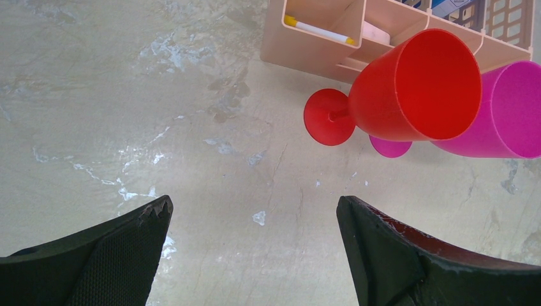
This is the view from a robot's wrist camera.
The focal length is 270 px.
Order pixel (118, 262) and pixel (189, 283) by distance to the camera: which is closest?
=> pixel (118, 262)
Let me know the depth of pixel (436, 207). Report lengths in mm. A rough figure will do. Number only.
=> 400
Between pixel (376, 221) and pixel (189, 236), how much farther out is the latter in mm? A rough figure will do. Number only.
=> 193
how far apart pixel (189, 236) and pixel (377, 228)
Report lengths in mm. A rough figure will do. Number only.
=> 245
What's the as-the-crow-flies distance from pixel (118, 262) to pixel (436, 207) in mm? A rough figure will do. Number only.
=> 425
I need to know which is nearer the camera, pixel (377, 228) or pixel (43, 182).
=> pixel (377, 228)
